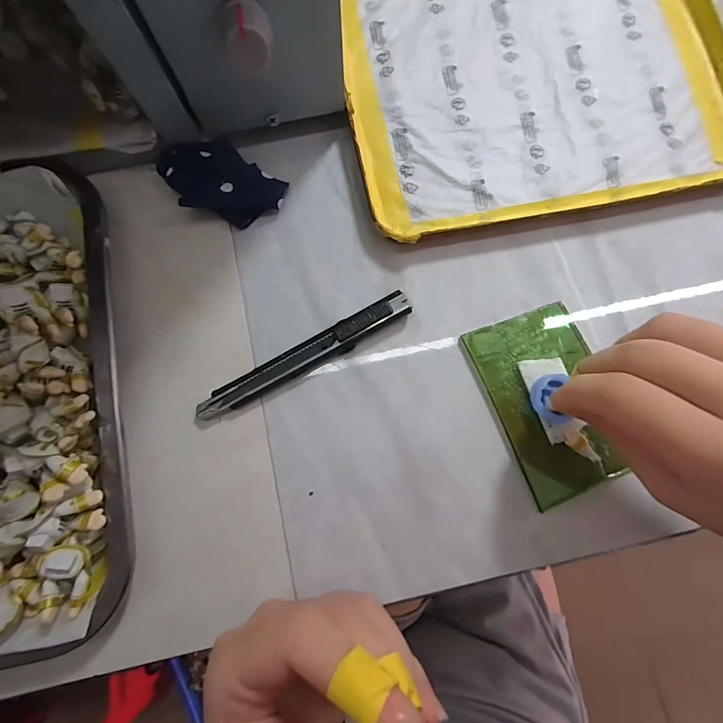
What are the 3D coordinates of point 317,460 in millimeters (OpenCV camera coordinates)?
(-25, 56, 198)

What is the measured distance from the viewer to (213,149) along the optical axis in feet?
0.710

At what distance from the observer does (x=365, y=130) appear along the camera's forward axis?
0.223 meters

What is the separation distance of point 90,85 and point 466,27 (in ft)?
0.772

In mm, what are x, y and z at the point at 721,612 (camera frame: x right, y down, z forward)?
(821, 572, 793)

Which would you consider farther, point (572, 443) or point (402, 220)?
point (402, 220)

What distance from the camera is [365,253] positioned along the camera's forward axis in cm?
21.6

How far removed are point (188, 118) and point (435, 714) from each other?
0.989ft

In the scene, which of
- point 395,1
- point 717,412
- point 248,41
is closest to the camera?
point 717,412

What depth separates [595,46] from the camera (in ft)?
0.762

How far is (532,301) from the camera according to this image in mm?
211

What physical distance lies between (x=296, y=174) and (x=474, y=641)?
0.414 metres

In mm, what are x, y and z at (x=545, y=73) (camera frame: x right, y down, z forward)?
(122, -191, 230)

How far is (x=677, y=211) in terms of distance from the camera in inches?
8.63

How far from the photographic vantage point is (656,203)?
21.9 cm

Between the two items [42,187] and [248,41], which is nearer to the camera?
[248,41]

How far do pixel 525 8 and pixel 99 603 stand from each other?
433mm

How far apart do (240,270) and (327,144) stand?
3.94 inches

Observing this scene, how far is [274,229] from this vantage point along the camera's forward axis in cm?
22.0

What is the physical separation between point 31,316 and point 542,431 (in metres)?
0.278

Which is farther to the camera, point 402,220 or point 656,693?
point 656,693

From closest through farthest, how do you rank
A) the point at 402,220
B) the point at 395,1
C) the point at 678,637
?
the point at 402,220, the point at 395,1, the point at 678,637

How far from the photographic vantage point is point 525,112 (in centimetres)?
22.7
